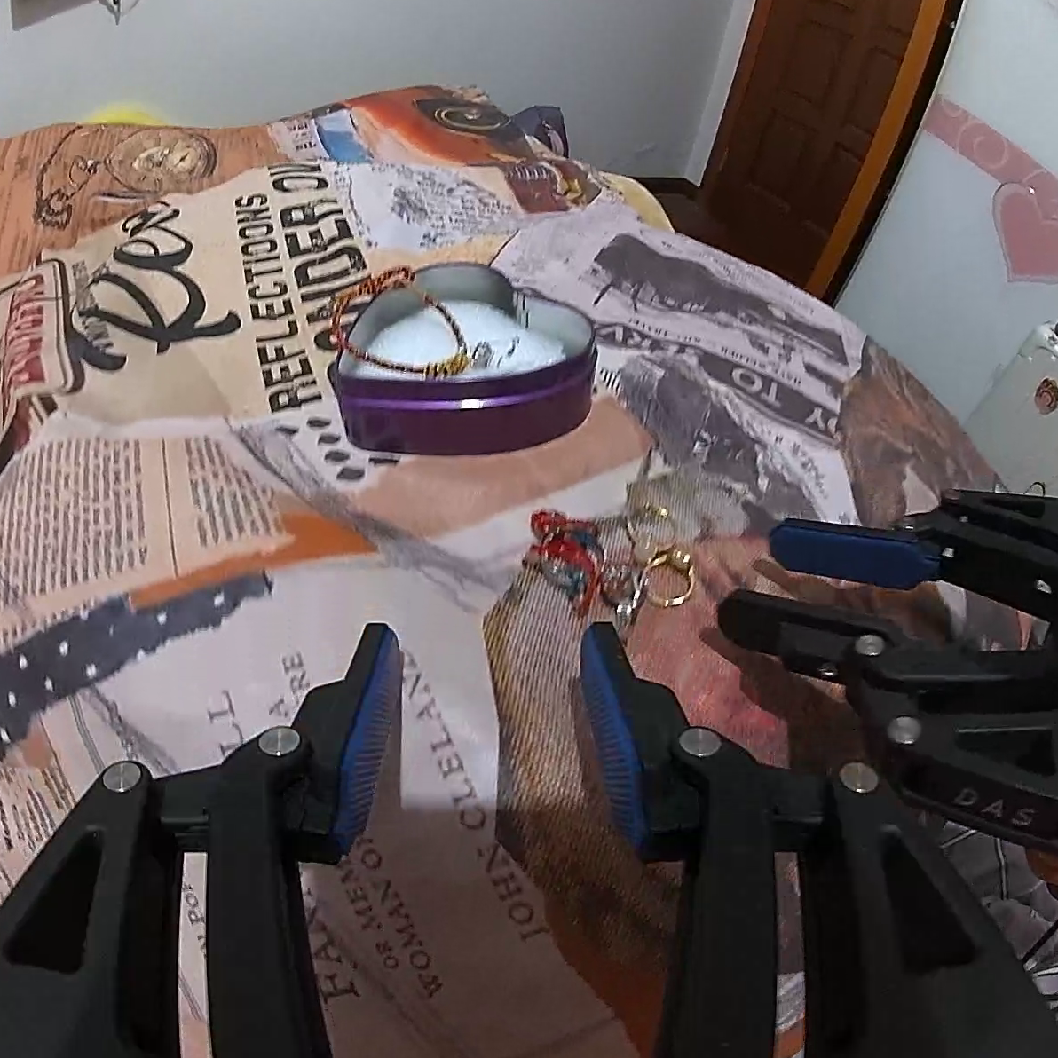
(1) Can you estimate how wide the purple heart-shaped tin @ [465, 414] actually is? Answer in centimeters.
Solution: 9.7 centimeters
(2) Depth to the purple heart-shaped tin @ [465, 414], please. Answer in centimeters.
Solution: 18.9 centimeters
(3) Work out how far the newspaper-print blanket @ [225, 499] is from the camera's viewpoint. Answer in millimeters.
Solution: 157 millimeters
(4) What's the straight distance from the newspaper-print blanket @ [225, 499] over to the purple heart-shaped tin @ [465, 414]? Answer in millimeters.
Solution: 86 millimeters
